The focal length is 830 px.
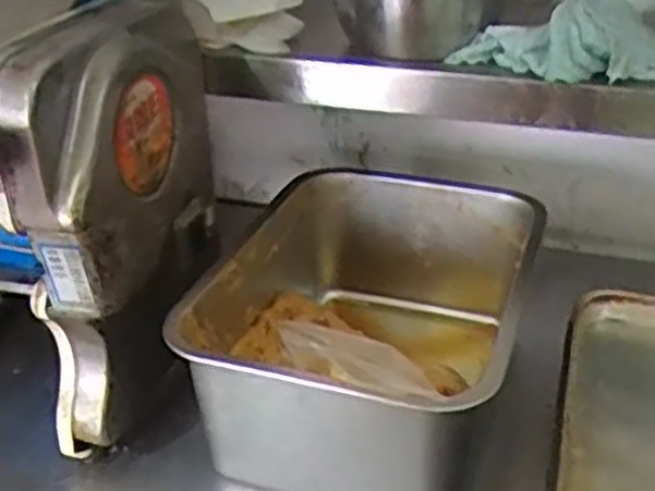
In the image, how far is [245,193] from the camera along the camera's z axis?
1239 mm

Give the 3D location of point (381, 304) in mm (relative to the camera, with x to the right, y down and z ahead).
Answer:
(63, 68, 957)

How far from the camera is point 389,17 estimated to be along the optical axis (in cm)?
77.6

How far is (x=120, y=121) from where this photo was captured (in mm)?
633

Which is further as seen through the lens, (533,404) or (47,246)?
(533,404)

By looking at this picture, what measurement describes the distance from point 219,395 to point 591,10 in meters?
0.440

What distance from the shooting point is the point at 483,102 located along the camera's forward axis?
73.6cm

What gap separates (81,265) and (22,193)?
6.5cm

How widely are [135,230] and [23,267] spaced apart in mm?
200

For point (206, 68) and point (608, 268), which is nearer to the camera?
point (206, 68)

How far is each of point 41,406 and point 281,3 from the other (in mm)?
474

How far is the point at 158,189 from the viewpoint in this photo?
2.263ft

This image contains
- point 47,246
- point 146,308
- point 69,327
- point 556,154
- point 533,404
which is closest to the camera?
point 47,246

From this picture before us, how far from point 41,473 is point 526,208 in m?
0.513

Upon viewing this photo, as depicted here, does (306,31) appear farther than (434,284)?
No

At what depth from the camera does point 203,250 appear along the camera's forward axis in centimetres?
85.7

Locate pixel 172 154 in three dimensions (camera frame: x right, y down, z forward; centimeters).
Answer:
(-13.7, -8.1, 73.5)

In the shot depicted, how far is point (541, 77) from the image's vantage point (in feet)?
2.305

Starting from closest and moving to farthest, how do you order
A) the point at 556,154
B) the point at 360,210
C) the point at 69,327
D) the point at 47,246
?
the point at 47,246 < the point at 69,327 < the point at 360,210 < the point at 556,154

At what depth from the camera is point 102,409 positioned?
701 mm

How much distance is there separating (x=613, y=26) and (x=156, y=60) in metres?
0.378

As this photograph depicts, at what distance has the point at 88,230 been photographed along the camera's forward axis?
59.1 centimetres

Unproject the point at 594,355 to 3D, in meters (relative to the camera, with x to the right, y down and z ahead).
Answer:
(0.228, 0.094, 0.711)
